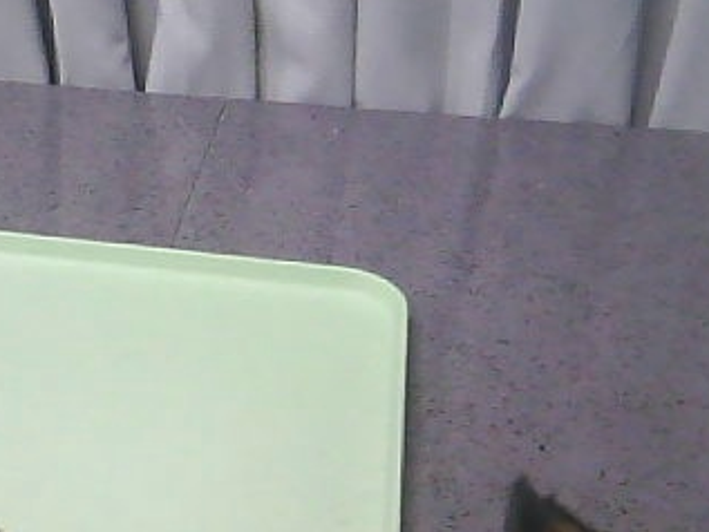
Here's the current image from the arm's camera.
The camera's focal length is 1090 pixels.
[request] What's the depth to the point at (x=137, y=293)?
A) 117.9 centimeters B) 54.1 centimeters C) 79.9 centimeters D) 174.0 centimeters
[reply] B)
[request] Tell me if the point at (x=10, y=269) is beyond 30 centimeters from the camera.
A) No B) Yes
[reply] B)
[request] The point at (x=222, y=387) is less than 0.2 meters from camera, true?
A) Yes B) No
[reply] B)
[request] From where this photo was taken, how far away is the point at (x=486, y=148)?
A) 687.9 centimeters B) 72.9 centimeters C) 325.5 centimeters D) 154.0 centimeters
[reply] B)
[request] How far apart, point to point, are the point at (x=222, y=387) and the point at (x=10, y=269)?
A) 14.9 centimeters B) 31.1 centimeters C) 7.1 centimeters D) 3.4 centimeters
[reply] A)
